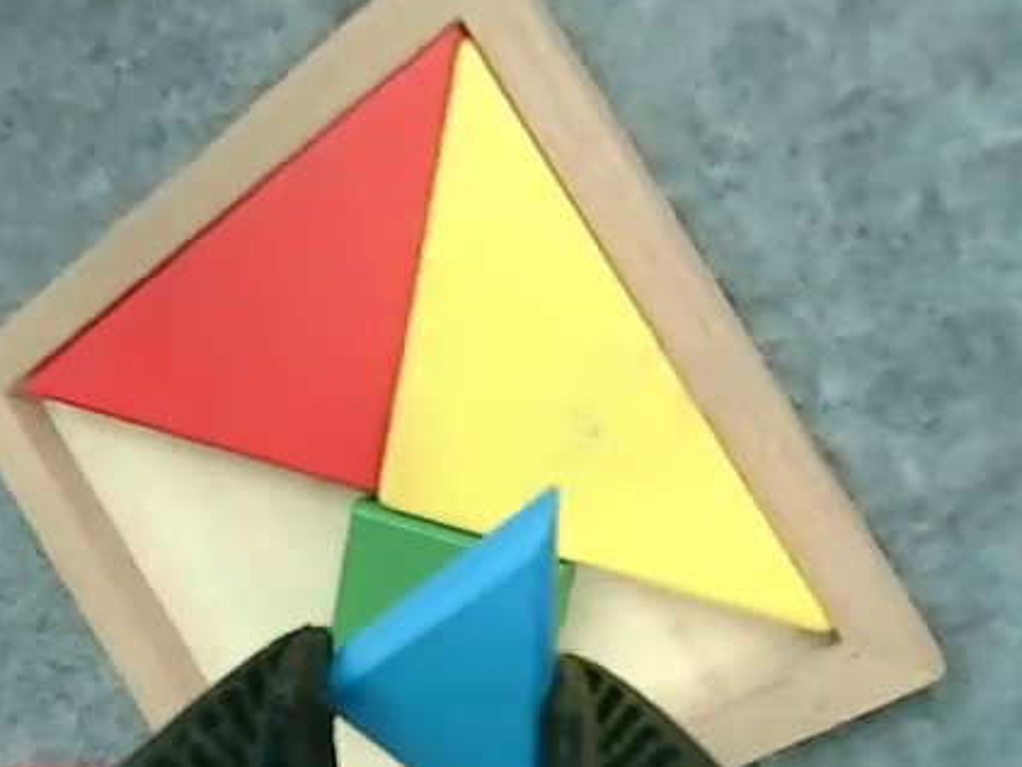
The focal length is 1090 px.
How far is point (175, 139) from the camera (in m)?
0.178
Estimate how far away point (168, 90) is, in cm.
17.7
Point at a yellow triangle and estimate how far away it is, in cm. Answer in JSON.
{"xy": [565, 400], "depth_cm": 15.4}
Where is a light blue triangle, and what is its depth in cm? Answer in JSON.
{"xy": [468, 666], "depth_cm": 11.6}
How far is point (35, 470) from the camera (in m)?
0.192
